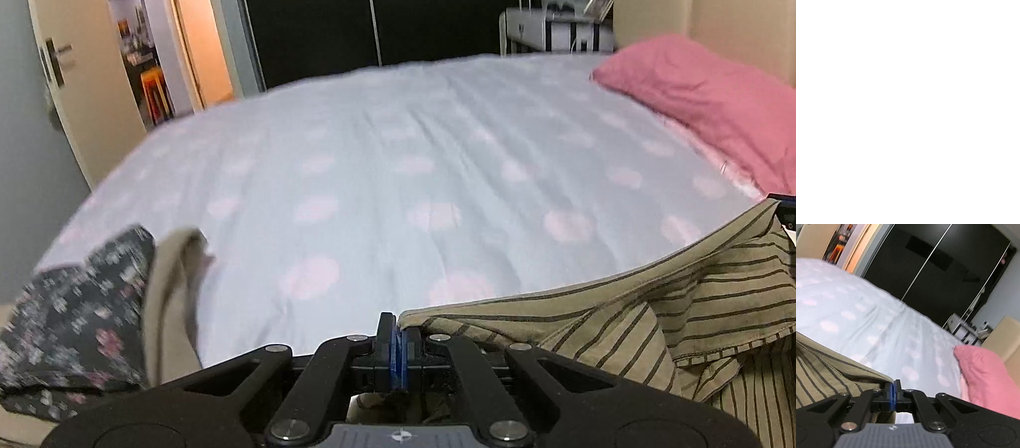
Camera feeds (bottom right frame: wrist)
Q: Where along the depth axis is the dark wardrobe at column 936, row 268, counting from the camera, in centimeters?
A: 211.3cm
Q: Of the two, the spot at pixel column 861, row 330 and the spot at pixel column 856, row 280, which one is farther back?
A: the spot at pixel column 856, row 280
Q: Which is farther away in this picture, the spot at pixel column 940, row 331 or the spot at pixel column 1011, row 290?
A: the spot at pixel column 1011, row 290
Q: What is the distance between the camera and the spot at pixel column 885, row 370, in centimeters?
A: 48.0cm
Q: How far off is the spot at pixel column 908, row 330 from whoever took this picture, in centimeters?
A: 88.4cm
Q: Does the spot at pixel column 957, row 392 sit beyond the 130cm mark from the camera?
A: nope
